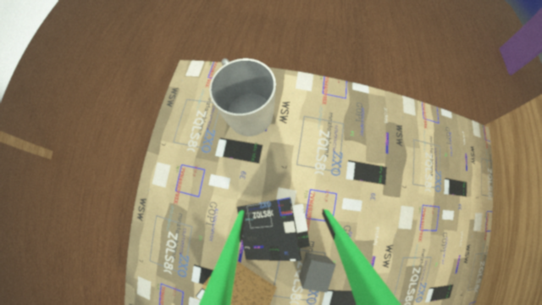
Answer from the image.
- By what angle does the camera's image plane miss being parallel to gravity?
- 76°
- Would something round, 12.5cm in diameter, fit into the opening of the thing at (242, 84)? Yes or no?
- no
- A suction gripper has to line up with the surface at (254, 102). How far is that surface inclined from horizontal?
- 0°
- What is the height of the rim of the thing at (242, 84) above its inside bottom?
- 9.1cm
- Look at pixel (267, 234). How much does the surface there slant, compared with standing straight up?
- 54°
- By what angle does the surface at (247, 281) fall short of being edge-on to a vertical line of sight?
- 25°
